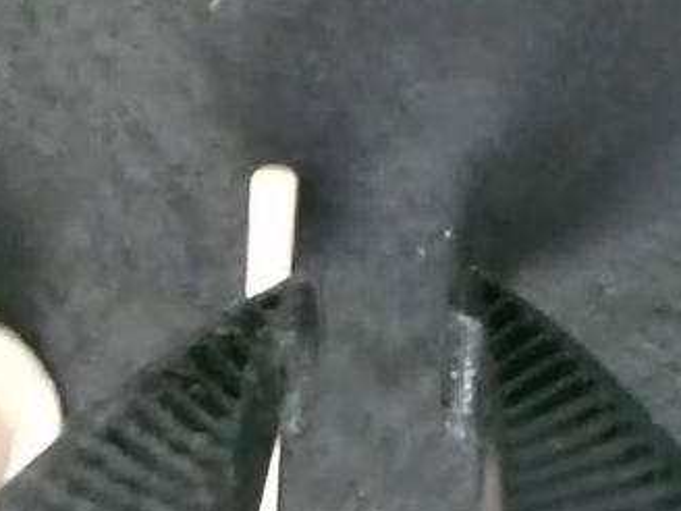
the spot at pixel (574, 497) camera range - 9.3 centimeters
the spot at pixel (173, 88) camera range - 13.0 centimeters
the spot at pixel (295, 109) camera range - 12.8 centimeters
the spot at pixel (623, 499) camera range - 9.2 centimeters
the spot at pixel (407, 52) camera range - 12.1 centimeters
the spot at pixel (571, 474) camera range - 9.6 centimeters
